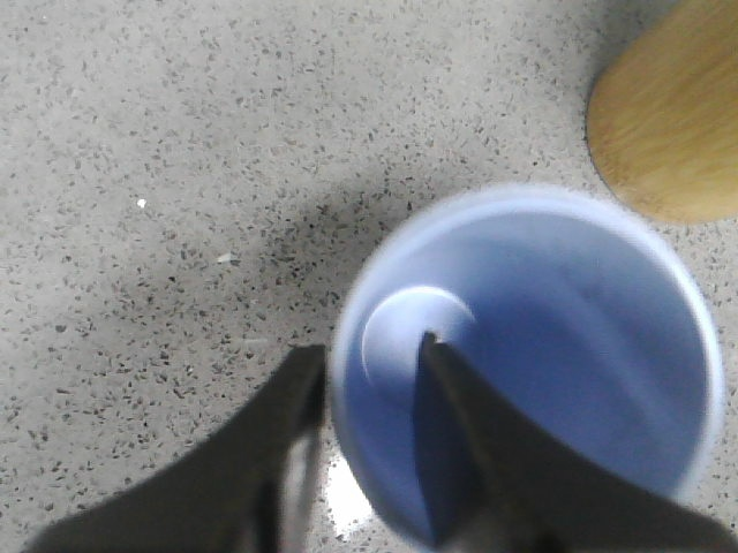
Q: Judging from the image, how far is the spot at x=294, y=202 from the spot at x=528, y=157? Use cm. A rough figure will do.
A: 10 cm
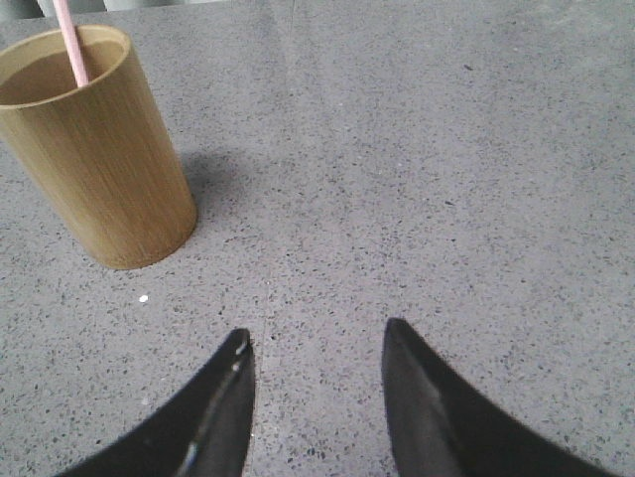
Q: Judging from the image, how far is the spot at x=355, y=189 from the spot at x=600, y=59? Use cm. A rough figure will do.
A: 26 cm
